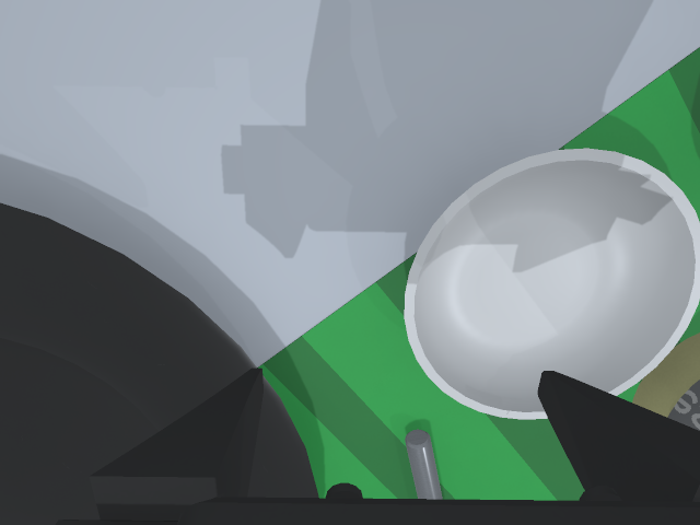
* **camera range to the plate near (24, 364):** 14.0 cm
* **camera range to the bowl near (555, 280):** 13.9 cm
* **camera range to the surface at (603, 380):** 14.0 cm
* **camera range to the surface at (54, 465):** 15.6 cm
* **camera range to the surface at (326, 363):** 15.1 cm
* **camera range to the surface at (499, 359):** 14.6 cm
